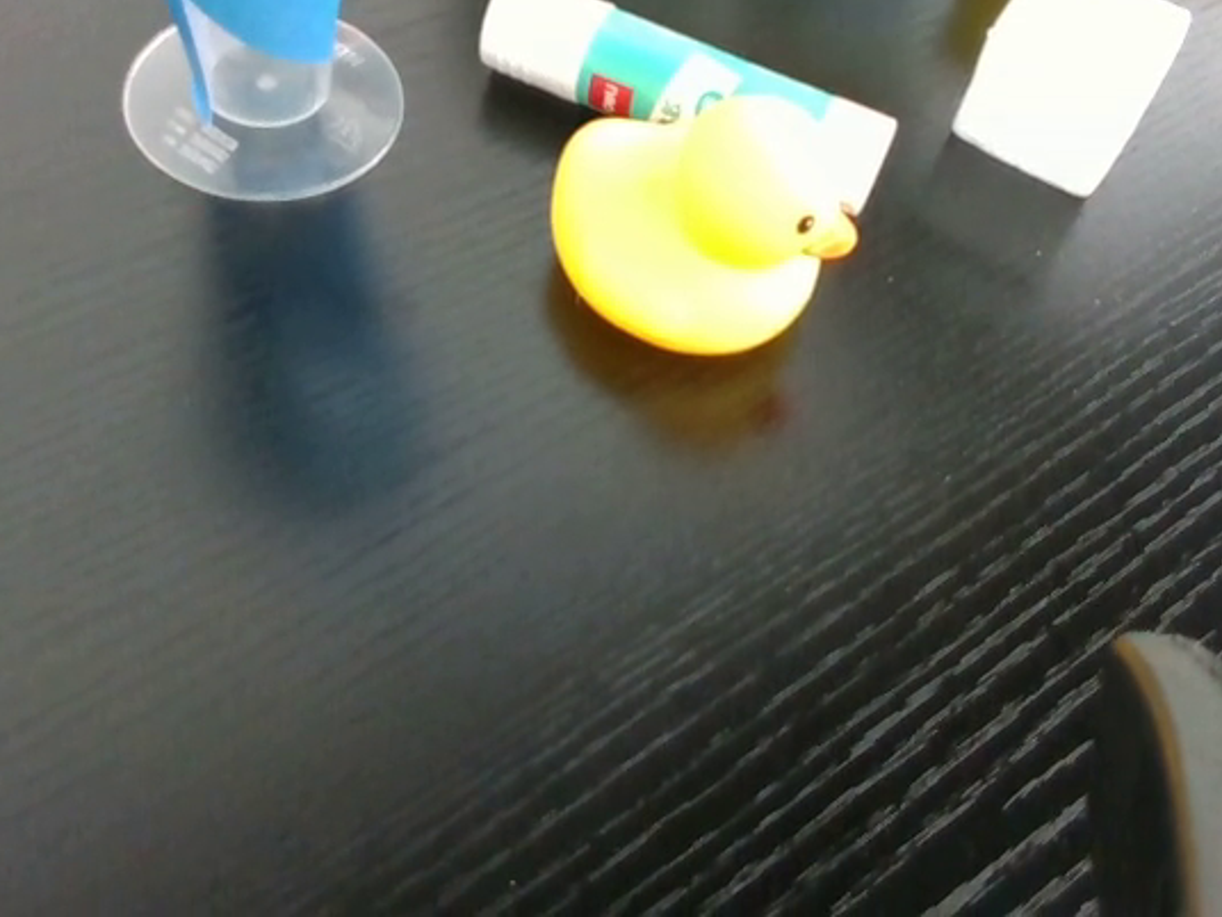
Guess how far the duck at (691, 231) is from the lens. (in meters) 0.241
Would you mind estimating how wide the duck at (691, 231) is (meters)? 0.053
